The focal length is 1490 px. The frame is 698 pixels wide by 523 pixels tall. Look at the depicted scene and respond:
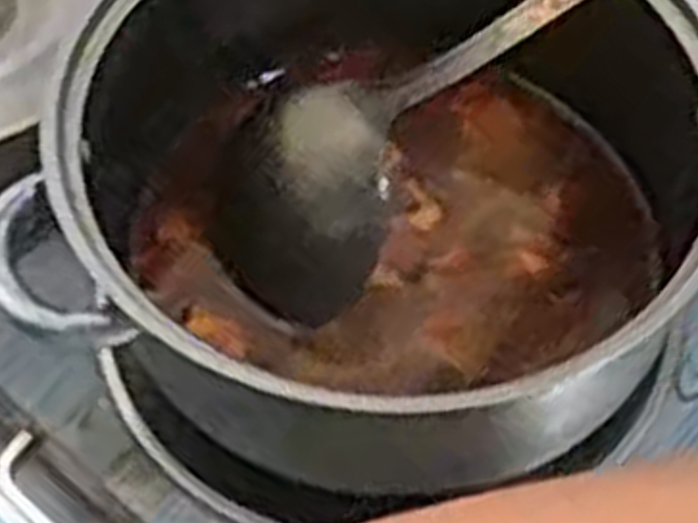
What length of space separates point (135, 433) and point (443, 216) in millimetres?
146

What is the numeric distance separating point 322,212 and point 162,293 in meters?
0.072

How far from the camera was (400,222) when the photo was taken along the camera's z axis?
58.8cm

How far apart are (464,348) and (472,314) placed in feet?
0.043

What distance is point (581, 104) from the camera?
0.619m

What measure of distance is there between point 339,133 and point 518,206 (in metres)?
0.095

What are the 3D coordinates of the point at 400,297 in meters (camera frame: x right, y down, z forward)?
(0.020, 0.013, 0.568)

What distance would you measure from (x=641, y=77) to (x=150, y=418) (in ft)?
0.740

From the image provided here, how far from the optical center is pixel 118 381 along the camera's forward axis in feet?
1.846

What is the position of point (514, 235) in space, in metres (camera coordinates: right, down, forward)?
(0.066, -0.010, 0.597)

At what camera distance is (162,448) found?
0.554m

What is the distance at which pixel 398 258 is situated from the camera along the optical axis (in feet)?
1.890

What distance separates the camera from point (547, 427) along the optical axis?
1.722ft

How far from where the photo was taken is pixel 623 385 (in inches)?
20.55

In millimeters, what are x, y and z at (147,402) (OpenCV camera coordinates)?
(-75, 52, 561)

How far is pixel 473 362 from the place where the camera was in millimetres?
551

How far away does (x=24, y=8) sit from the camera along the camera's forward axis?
65.5 centimetres
